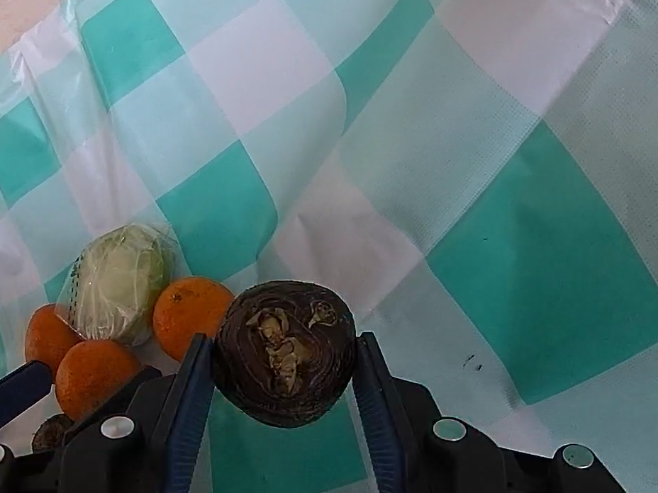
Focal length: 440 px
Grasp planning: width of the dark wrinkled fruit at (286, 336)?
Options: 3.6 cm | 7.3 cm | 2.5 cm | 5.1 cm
3.6 cm
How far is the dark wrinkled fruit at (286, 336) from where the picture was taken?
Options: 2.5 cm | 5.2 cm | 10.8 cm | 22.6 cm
10.8 cm
